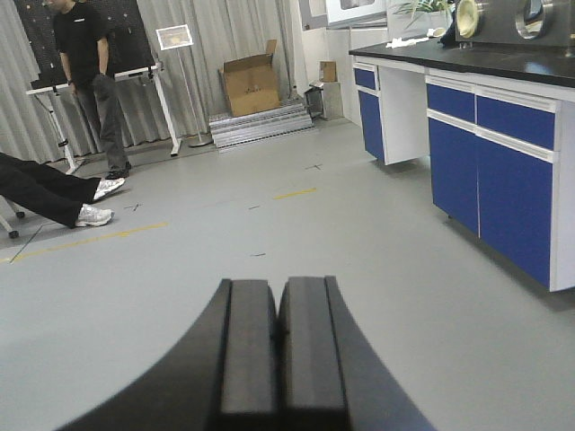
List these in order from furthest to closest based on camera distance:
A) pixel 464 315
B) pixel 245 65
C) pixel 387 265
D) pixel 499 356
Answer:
pixel 245 65 > pixel 387 265 > pixel 464 315 > pixel 499 356

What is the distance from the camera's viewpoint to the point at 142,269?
219.8 centimetres

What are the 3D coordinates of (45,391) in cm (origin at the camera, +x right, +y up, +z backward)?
(-78.3, -66.4, -150.8)

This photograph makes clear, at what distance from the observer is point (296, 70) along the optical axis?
4917mm

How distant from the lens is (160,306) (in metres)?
1.866

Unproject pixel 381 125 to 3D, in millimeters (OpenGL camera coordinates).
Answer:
(613, 411, -2612)

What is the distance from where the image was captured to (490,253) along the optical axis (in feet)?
5.750

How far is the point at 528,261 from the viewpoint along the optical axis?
1444 mm

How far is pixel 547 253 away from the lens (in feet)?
4.383

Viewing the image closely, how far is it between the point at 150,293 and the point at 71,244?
3.199ft

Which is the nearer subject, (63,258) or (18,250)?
(63,258)

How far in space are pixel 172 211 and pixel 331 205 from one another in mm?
1069

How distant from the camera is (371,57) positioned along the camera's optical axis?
2.449 meters

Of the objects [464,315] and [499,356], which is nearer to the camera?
[499,356]

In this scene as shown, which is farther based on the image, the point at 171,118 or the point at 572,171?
the point at 171,118

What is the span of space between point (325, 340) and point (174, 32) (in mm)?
4428

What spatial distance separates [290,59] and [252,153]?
1548mm

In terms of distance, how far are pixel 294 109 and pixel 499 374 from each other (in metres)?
3.500

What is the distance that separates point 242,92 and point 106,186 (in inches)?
64.94

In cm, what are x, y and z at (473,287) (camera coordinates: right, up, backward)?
(69.5, -33.0, -158.2)

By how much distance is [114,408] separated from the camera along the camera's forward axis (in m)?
0.069

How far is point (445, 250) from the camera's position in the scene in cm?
183.3

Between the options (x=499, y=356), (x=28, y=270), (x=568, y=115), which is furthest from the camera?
(x=28, y=270)
